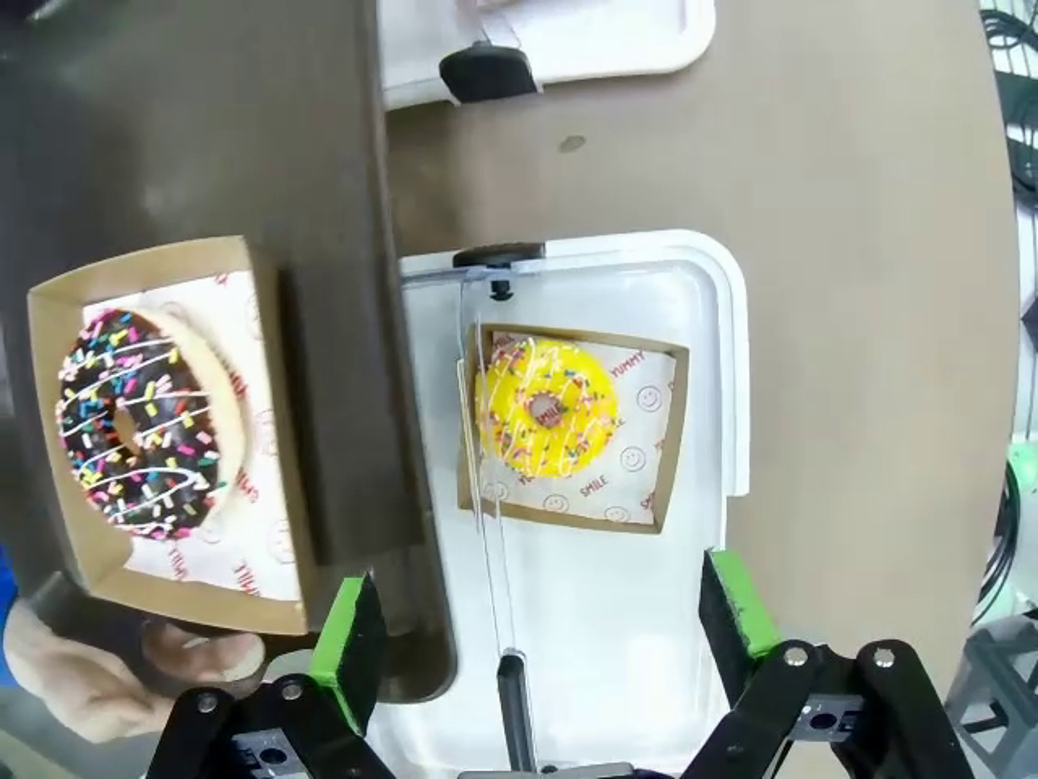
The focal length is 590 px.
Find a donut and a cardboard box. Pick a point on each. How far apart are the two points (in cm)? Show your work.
Donut: at (545, 396), depth: about 37.6 cm
Cardboard box: at (99, 544), depth: about 20.6 cm
Offset in the image plane: about 21.1 cm
Depth offset = 37.6 - 20.6 = 17.0 cm
Straight-line distance = sqrt(offset in the image plane^2 + depth offset^2) = sqrt(21.1^2 + 17.0^2) = 27.1 cm
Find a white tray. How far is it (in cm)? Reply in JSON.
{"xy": [596, 607], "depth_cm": 43.7}
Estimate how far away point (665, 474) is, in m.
0.39
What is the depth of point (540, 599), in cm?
44.2
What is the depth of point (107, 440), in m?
0.19
